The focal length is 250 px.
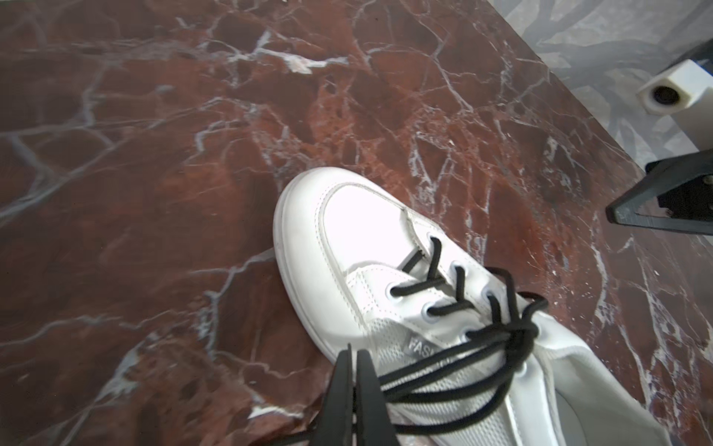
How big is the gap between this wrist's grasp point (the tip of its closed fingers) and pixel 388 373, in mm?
28

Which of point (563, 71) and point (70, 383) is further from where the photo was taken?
point (563, 71)

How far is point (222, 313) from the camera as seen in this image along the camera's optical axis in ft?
0.453

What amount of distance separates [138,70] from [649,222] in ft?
1.378

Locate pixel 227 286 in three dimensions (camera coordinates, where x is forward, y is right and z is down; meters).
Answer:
(0.144, -0.073, 0.035)

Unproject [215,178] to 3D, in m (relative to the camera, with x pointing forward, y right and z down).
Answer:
(0.163, -0.091, -0.026)

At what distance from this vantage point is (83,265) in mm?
124

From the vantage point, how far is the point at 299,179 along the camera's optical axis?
0.151 m

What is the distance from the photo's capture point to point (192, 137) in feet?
0.550

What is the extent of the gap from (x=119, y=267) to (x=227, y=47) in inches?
6.81

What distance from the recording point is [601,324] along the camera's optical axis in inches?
9.71

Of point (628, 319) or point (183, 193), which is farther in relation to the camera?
point (628, 319)

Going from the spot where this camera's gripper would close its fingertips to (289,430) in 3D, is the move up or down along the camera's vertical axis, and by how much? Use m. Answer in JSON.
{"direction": "down", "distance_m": 0.050}

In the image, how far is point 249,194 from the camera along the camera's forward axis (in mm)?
167

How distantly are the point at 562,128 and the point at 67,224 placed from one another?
21.13 inches

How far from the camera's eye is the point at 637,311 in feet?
0.902

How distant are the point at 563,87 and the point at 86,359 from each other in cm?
63.8

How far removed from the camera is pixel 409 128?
24.8 centimetres

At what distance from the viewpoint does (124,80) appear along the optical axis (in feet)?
0.540

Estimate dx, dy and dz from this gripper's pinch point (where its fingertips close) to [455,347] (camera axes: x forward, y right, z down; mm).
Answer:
(18, 46, 1)

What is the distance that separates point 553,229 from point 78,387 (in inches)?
15.03

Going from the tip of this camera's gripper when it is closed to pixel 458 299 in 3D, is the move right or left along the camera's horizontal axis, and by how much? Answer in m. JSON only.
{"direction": "right", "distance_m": 0.058}

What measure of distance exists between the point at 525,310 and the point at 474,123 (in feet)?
0.740

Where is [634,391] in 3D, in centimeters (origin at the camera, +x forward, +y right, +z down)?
(22.9, 25.6, 14.5)

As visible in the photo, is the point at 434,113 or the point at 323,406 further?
the point at 434,113

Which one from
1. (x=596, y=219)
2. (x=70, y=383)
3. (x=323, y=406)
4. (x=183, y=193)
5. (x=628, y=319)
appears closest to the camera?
(x=323, y=406)

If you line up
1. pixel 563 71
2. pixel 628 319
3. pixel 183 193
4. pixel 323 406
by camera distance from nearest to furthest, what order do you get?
pixel 323 406
pixel 183 193
pixel 628 319
pixel 563 71
